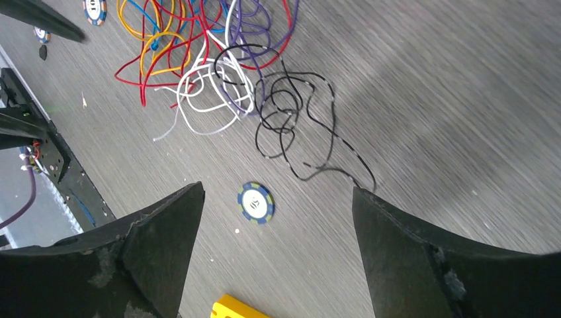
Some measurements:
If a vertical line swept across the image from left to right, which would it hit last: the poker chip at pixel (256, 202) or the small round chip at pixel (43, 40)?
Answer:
the poker chip
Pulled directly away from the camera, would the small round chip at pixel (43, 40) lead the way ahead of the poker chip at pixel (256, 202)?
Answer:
yes
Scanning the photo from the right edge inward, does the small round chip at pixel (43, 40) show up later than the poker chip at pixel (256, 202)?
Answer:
yes
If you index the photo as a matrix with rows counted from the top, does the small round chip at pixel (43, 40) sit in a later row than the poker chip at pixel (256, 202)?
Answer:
no
